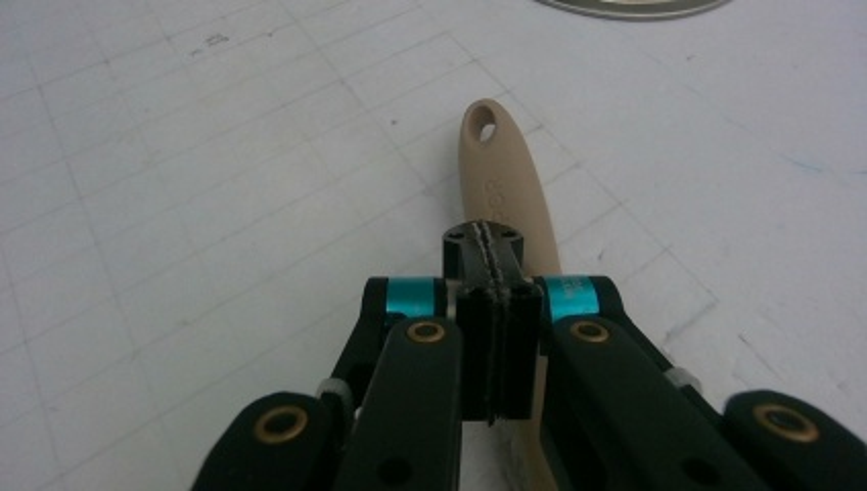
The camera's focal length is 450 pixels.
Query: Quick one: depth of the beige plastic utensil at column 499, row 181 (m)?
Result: About 0.122 m.
